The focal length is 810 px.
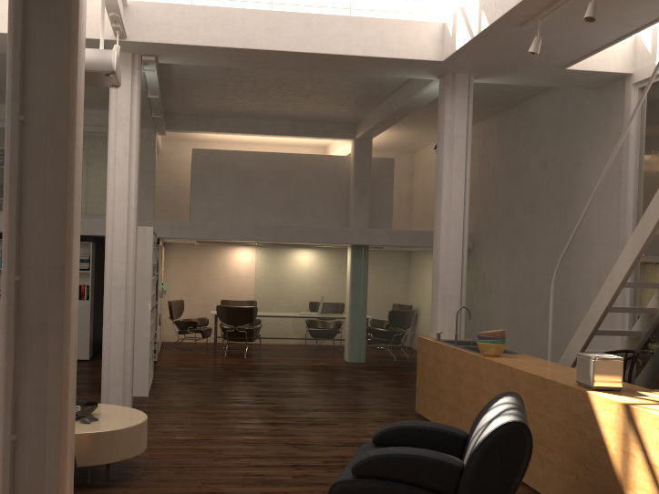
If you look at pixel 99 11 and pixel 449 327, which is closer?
pixel 99 11

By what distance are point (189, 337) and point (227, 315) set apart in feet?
7.26

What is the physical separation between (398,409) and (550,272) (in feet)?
12.1

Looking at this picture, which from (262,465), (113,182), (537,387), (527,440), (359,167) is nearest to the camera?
(527,440)

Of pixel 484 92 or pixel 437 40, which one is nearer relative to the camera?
pixel 437 40

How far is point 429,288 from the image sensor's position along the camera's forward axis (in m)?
17.9

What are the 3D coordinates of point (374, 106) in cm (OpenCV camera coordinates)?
(87, -276, 1607)

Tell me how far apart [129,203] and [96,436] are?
173 inches

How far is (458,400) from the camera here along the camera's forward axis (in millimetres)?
10330

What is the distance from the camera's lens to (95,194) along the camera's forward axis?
17.3 metres

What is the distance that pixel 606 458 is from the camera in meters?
6.78

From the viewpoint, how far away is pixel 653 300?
34.3ft

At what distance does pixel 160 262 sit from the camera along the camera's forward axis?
17.7 m

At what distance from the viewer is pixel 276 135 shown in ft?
58.6

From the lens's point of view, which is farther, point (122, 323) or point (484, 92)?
point (484, 92)

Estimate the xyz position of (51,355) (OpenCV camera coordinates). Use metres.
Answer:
(-1.67, 0.65, 4.75)

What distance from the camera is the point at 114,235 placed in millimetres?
10930

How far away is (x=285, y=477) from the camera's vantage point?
822 centimetres

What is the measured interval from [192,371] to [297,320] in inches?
107

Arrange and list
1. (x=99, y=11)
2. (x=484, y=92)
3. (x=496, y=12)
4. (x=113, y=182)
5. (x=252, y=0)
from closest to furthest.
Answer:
(x=496, y=12)
(x=99, y=11)
(x=113, y=182)
(x=252, y=0)
(x=484, y=92)

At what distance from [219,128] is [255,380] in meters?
5.83

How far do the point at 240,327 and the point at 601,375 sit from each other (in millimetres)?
11953

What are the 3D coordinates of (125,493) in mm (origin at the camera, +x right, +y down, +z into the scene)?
(-1905, 2302, 7375)
